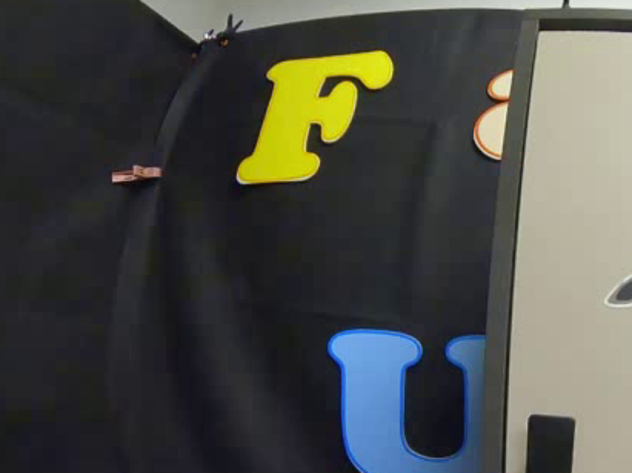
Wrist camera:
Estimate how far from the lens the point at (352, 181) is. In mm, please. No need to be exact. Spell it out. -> Nine hundred thirty-nine millimetres
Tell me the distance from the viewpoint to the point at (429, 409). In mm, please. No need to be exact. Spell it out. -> Seven hundred fifty-nine millimetres
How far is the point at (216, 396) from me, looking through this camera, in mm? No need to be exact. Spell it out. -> Nine hundred thirteen millimetres
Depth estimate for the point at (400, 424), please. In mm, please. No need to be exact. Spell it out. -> Seven hundred sixty-seven millimetres
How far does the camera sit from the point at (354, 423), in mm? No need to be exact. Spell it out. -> Eight hundred millimetres
